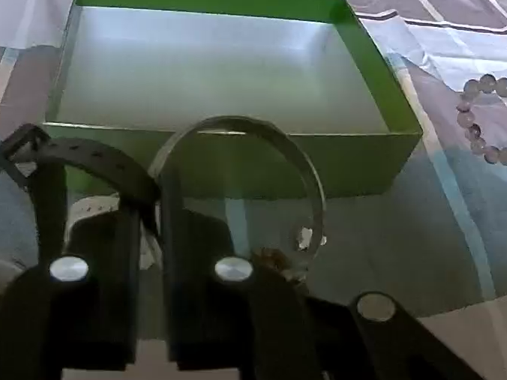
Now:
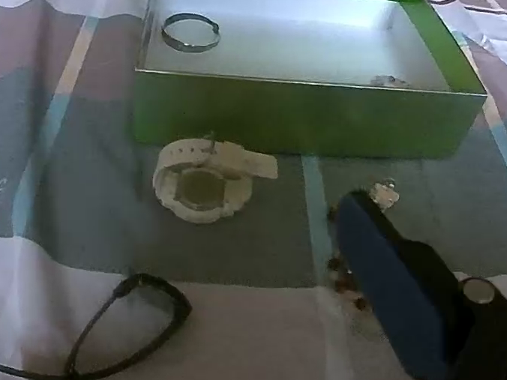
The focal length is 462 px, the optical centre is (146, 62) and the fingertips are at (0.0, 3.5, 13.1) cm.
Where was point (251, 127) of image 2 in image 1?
[171, 170]
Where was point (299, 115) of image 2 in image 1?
[222, 157]
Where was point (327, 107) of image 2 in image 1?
[248, 153]
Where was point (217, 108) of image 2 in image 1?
[134, 152]
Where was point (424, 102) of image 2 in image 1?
[353, 142]
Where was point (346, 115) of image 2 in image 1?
[269, 160]
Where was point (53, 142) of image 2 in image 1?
out of view
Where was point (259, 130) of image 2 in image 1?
[180, 173]
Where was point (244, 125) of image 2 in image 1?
[164, 169]
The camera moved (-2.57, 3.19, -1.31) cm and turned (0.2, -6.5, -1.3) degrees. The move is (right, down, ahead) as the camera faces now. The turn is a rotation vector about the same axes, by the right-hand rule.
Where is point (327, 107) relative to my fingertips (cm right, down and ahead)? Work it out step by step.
Same point in image 1: (248, 153)
Lens distortion: significant, but it mostly cancels in the depth
With the camera's turn undone = (248, 153) rotated by (-0.2, 6.5, 1.3) degrees = (303, 161)
Parallax in y = 161 - 107 = 54 px
Pixels from centre = 161 - 62 = 99 px
Depth = (focal length · move down - pixels from centre · move ahead) / parallax = (462 · 3.19 - 99 · (-1.31)) / 54 = (1473.78 - (-129.69)) / 54 = 1603.47 / 54 = 29.7 cm
Right of the camera ≈ 12.3 cm
Down from the camera ≈ 3.1 cm
From the fingertips = (right, down, depth) - fingertips = (12.3, 3.1, 29.7) - (0.0, 3.5, 13.1) = (12.3, -0.4, 16.6) cm
If I closed now, would that point be between the fingertips? no
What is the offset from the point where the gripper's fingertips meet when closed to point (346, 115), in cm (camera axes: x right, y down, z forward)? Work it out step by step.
Same point in image 1: (269, 160)
Lens distortion: significant, but it mostly cancels in the depth
With the camera's turn undone = (269, 160) rotated by (-0.2, 6.5, 1.3) degrees = (325, 169)
Parallax in y = 169 - 115 = 54 px
Pixels from centre = 169 - 62 = 107 px
Depth = (focal length · move down - pixels from centre · move ahead) / parallax = (462 · 3.19 - 107 · (-1.31)) / 54 = (1473.78 - (-140.17)) / 54 = 1613.95 / 54 = 29.9 cm
Right of the camera ≈ 13.9 cm
Down from the camera ≈ 3.7 cm
From the fingertips = (right, down, depth) - fingertips = (13.9, 3.7, 29.9) - (0.0, 3.5, 13.1) = (13.9, 0.2, 16.8) cm
If I closed now, would that point be between the fingertips? no
